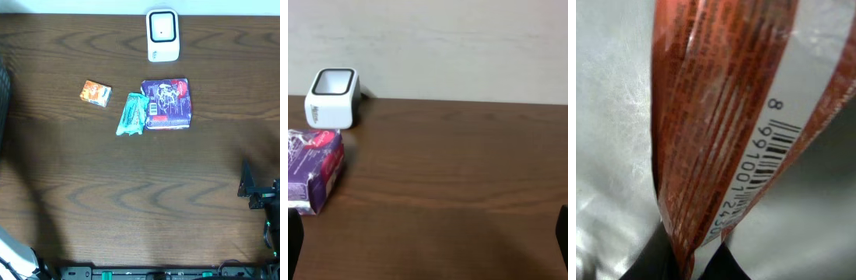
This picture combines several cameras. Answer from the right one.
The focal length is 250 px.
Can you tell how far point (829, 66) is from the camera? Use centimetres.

7.9 centimetres

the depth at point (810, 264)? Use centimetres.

12.2 centimetres

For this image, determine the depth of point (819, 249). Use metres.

0.117 metres

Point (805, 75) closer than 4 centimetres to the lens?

no

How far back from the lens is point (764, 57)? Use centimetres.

7.7 centimetres

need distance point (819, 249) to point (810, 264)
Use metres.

0.011 metres

